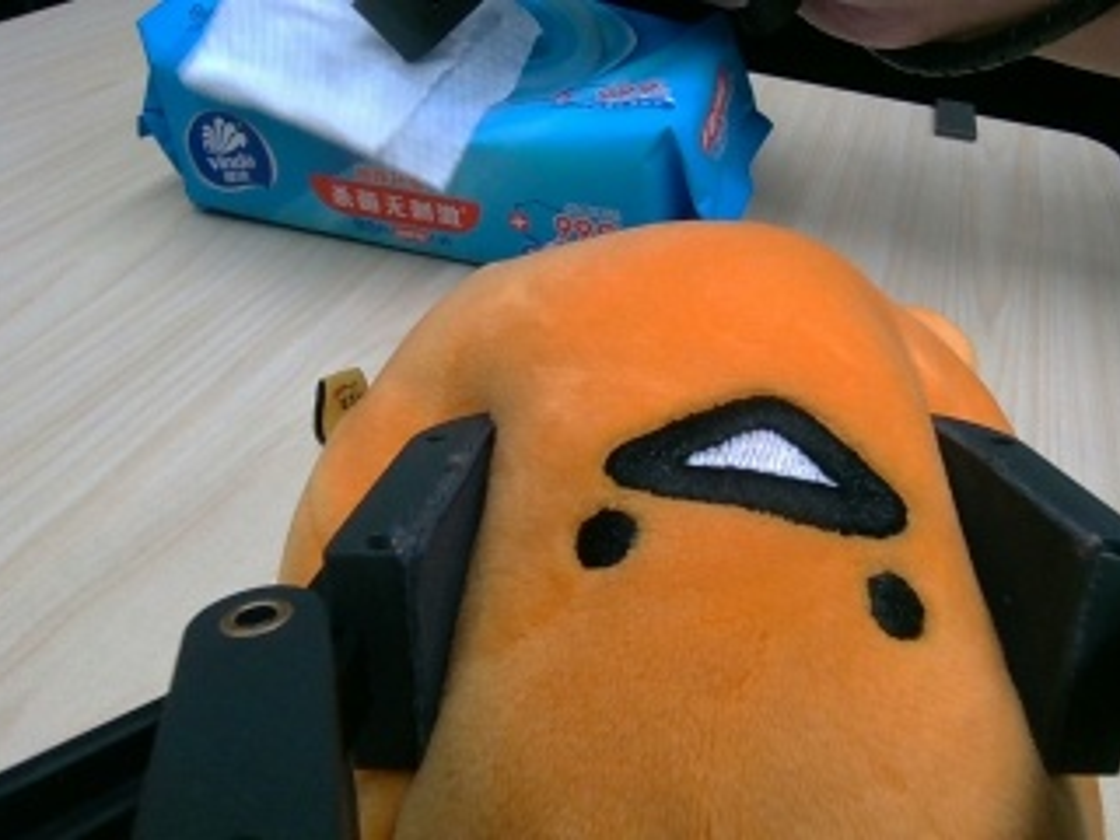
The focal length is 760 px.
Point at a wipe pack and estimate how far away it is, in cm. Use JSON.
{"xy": [600, 159], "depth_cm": 23.2}
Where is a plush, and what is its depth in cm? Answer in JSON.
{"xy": [722, 579], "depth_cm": 7.4}
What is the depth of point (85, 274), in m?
0.258
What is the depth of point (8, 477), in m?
0.194
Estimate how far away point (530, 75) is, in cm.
25.6
